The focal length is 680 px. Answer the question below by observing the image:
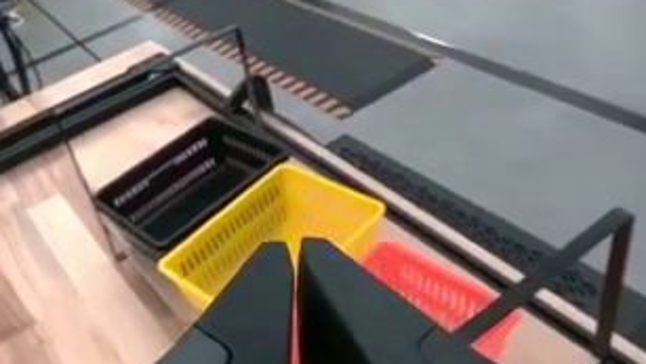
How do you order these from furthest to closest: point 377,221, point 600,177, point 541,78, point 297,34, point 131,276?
1. point 297,34
2. point 541,78
3. point 600,177
4. point 131,276
5. point 377,221

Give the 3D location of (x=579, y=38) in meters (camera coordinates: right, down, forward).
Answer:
(0.934, -0.532, 2.631)

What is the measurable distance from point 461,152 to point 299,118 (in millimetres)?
600

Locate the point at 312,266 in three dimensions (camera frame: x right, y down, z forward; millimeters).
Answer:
(-2, 11, 93)

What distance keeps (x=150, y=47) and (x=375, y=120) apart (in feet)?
4.586

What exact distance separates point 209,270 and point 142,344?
11.1 centimetres

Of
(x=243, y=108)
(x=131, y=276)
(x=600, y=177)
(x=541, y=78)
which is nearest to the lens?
(x=131, y=276)

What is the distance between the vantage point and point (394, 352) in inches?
2.75

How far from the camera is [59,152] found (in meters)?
0.865

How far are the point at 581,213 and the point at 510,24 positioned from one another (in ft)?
3.765

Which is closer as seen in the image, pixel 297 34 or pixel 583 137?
pixel 583 137

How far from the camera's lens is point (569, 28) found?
269.7 centimetres

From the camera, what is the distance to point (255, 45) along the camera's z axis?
299.2cm

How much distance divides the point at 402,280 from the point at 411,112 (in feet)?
6.351

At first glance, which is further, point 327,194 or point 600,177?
point 600,177

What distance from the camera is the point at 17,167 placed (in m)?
0.852

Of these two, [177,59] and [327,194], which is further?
[177,59]

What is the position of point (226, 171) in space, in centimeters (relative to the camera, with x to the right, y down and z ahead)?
(-10.2, -1.1, 70.0)

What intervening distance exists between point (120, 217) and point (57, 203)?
0.744 feet

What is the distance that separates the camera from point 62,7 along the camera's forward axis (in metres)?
3.770

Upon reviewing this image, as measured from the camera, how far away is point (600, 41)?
8.513 feet

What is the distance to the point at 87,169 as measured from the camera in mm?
826

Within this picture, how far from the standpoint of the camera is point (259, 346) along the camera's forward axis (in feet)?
0.224
